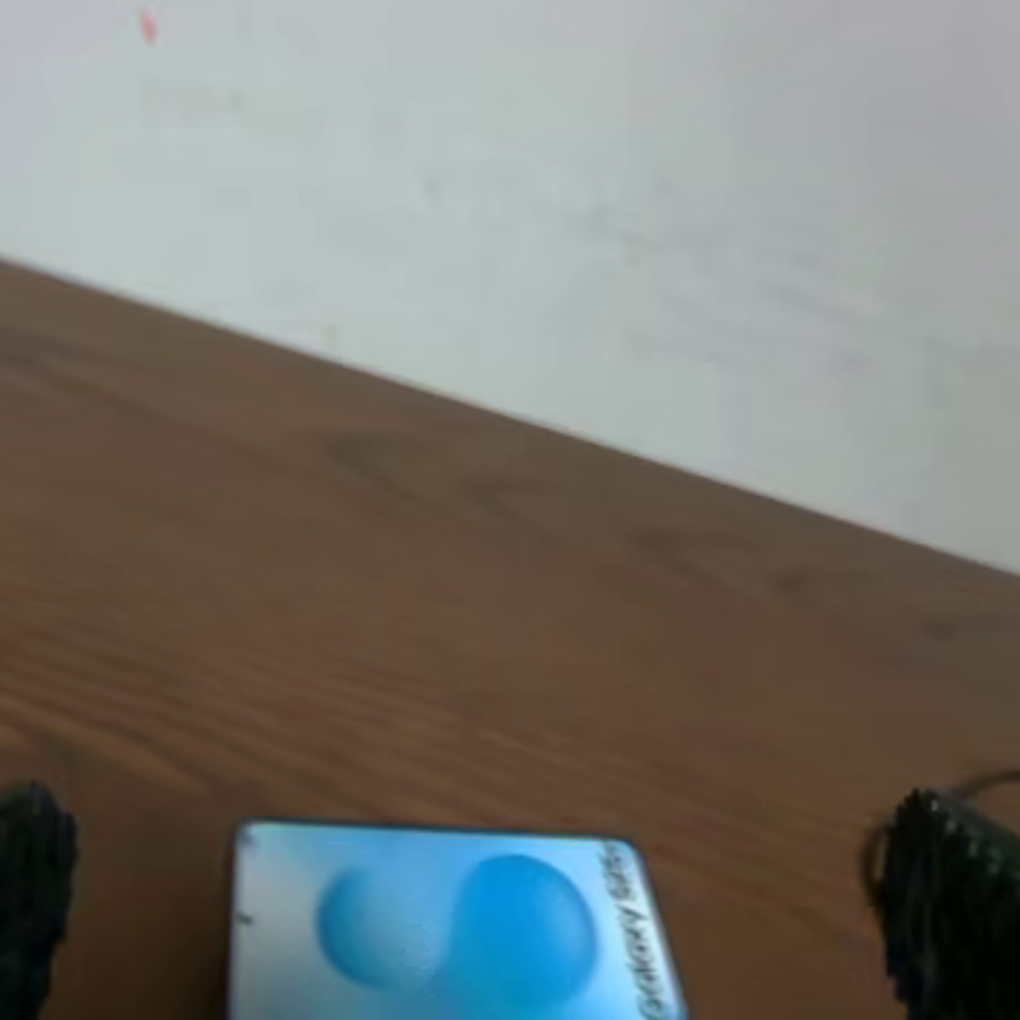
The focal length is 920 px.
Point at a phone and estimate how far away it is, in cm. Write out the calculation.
Position in the image: (400, 922)
Opposite edges: (233, 919), (658, 919)
Apparent size = 658 - 233 = 425 px
True size ≈ 15.6 cm
Distance = focal length × true size / apparent size = 920 × 15.6 / 425 = 33.8 cm
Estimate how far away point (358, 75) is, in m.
0.518
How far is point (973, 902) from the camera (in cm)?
7.9
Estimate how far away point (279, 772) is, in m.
0.352
